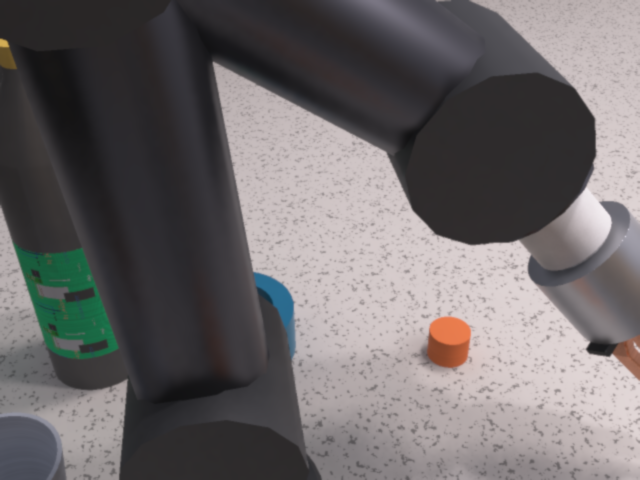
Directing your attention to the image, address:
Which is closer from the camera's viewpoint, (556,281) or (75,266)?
(556,281)

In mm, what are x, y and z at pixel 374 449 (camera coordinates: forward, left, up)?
(606, -45, -173)

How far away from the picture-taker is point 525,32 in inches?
53.76

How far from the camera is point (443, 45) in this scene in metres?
0.37

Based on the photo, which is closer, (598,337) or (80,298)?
(598,337)

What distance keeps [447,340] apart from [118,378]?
0.986ft

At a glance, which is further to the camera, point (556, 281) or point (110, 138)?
point (556, 281)

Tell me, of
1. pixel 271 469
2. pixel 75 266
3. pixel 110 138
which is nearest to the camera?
pixel 110 138

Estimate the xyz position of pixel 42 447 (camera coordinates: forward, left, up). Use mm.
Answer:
(518, 196, -146)

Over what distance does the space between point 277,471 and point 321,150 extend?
0.65 m

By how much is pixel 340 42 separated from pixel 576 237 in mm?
214

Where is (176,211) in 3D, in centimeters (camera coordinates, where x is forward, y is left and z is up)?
(33.7, 6.6, 1.3)

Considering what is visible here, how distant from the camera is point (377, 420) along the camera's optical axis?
2.070 ft

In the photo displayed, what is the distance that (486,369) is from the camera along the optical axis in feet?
2.22

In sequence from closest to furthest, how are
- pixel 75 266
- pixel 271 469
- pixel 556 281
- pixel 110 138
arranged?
pixel 110 138, pixel 271 469, pixel 556 281, pixel 75 266

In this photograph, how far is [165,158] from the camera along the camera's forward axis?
32.1 centimetres

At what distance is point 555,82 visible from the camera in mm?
382

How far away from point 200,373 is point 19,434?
20.1 cm

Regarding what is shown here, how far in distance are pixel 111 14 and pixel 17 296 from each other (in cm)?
58.4

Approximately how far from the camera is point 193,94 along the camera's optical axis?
319 mm

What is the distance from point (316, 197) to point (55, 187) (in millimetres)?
423

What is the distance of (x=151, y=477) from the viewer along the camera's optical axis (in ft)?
1.35

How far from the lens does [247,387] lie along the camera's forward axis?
0.42 meters
